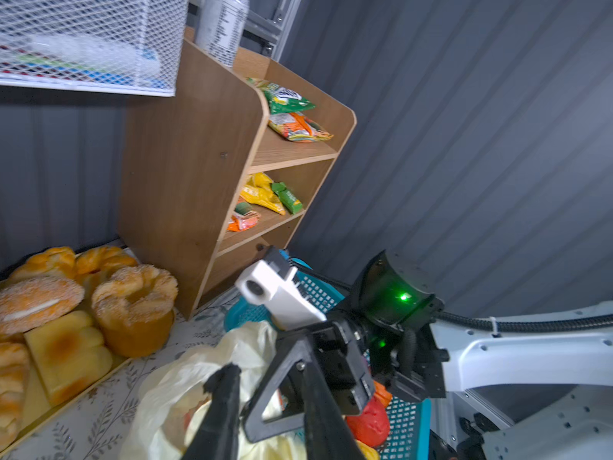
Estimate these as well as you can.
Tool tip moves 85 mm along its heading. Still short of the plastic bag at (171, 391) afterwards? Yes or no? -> no
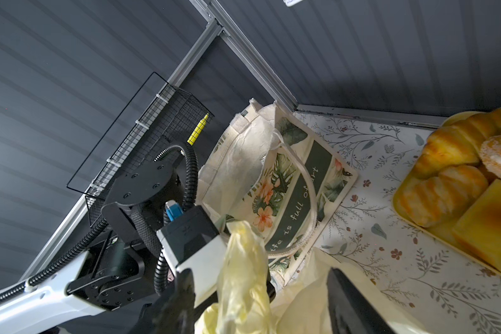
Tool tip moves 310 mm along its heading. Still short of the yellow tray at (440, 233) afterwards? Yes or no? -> no
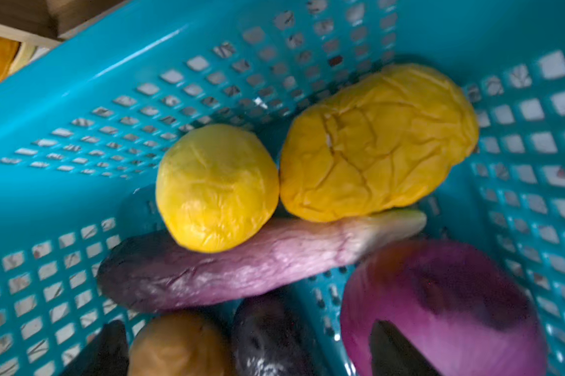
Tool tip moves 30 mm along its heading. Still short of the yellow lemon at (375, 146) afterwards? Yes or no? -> yes
